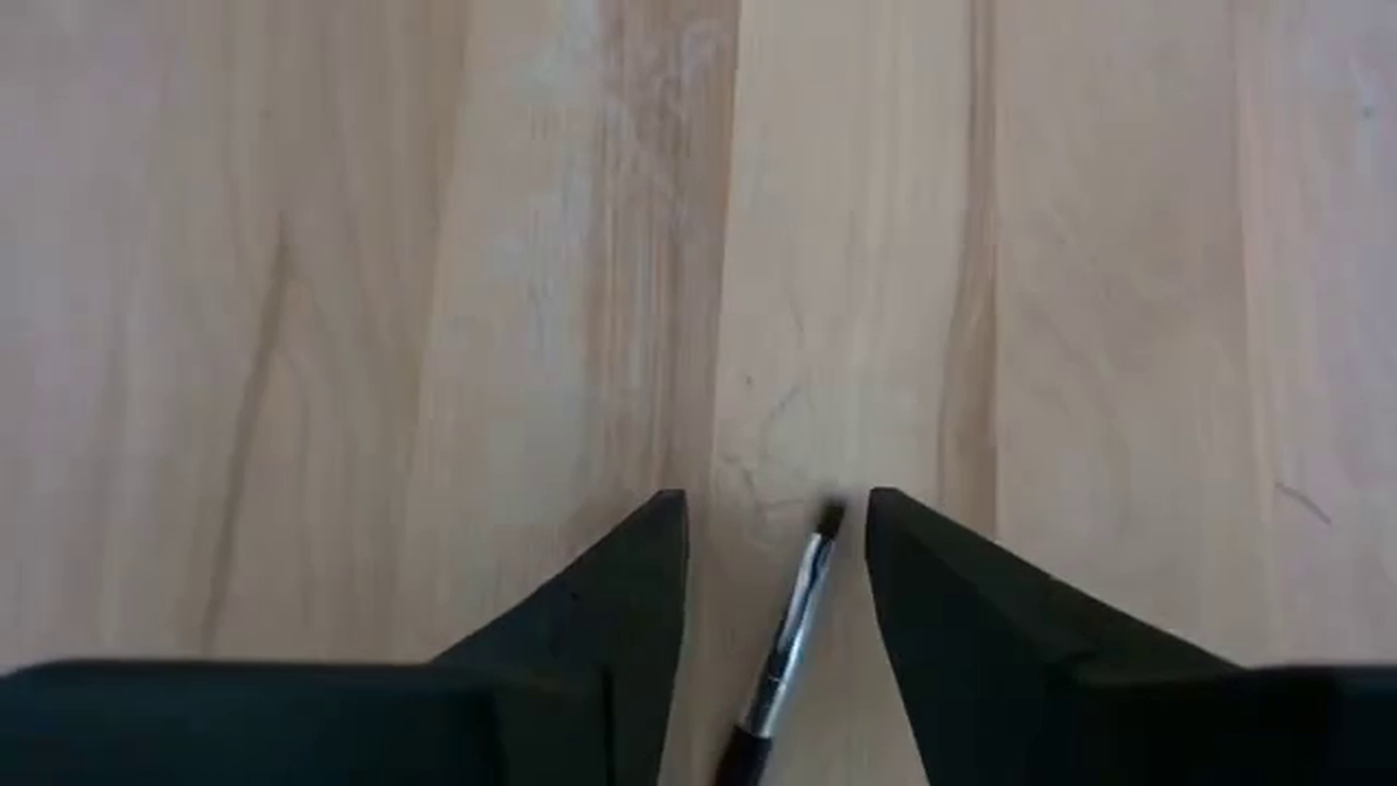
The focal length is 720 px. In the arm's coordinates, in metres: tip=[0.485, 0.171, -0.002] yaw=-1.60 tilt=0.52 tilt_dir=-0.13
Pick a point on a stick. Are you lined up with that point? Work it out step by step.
Stick: at (791, 634)
Where the gripper would land: (776, 514)
Gap right in the image ≈ 0.001 m
Gap up in the image ≈ -0.017 m
Image right, in the arm's axes = (cos(yaw), sin(yaw)) = (cos(-1.60), sin(-1.60)) = (-0.029, -1.000)
Image up, in the arm's axes = (-sin(yaw), cos(yaw)) = (1.000, -0.029)
Move = gap right * image right + gap up * image up = 0.001 * (-0.029, -1.000) + (-0.017) * (1.000, -0.029) = (-0.017, -0.001) m
Goal = tip + move = (0.485, 0.171) + (-0.017, -0.001) = (0.468, 0.170) m
Distance to move = sqrt((-0.017)^2 + (-0.001)^2) = 0.017 m
Lined up (within 0.02 m)? 0.017 < 0.02, so yes
